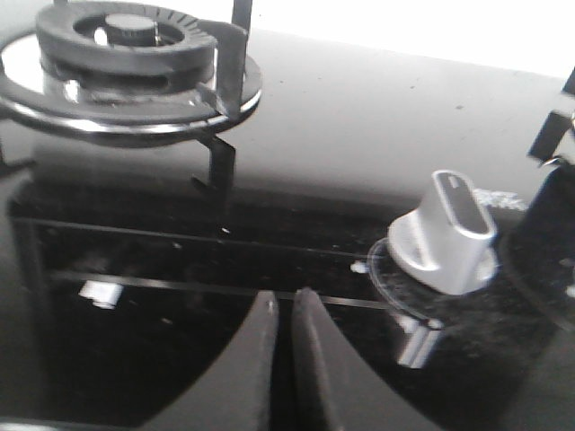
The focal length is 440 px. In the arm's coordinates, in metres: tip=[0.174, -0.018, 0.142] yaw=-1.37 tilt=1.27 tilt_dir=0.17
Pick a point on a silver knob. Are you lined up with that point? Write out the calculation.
Silver knob: pixel (445, 235)
Spot straight below the gripper: (269, 397)
Offset right in the picture ≈ 0.060 m
Offset up in the picture ≈ 0.050 m
Picture right, in the arm's axes = (cos(yaw), sin(yaw)) = (cos(-1.37), sin(-1.37)) = (0.199, -0.980)
Picture up, in the arm's axes = (-sin(yaw), cos(yaw)) = (0.980, 0.199)
Move = offset right · picture right + offset up · picture up = 0.060 · (0.199, -0.980) + 0.050 · (0.980, 0.199) = (0.061, -0.049) m
New position = tip + move = (0.174, -0.018) + (0.061, -0.049) = (0.235, -0.067) m
Length of the move = √(0.061² + (-0.049)²) = 0.078 m
Lined up (within 0.02 m)? 0.078 ≥ 0.02, so no
